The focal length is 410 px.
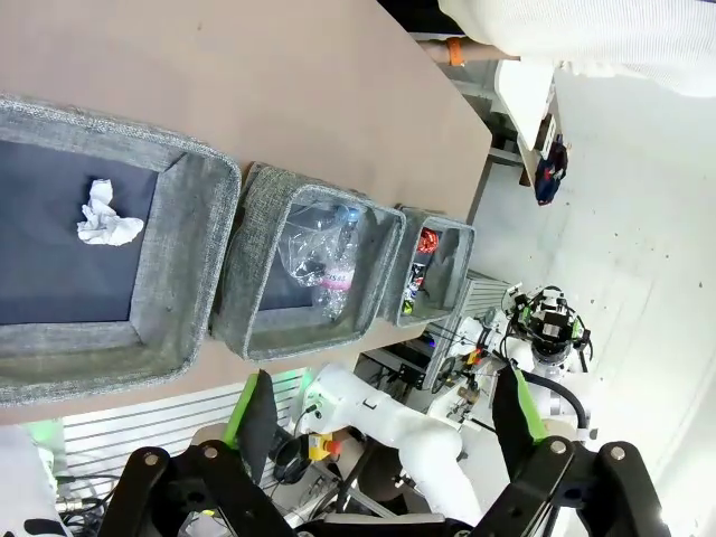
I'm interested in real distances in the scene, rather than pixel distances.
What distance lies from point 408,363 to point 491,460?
6.533 feet

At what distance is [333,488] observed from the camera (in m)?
1.17

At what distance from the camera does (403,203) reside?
0.77 metres

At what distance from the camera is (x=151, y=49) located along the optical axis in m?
0.30

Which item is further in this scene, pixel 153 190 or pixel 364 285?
pixel 364 285

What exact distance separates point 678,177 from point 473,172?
2.86 metres

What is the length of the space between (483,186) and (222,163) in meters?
3.59

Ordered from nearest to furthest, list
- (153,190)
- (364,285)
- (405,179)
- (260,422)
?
(260,422) → (153,190) → (364,285) → (405,179)

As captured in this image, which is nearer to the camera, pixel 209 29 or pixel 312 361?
pixel 209 29

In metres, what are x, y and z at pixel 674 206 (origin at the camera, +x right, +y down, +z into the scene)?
(2.583, -0.571, 2.612)

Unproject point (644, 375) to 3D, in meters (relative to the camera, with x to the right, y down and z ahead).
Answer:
(2.354, 0.828, 2.720)

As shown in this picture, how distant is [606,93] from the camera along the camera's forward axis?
2.13m

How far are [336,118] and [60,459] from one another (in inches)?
26.82

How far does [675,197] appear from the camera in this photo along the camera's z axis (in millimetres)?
2602

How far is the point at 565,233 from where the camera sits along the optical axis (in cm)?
319.7

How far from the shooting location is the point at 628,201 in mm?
2858

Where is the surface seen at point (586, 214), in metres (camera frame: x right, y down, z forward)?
(1.929, -0.525, 3.082)

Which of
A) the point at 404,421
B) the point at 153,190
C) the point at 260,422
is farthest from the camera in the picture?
the point at 404,421

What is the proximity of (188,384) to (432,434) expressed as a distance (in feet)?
1.91

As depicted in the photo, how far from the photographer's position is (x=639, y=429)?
2.70 m

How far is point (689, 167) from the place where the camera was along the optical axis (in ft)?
7.85

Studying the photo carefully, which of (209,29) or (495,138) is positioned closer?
(209,29)

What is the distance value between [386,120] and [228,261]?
35.4 cm
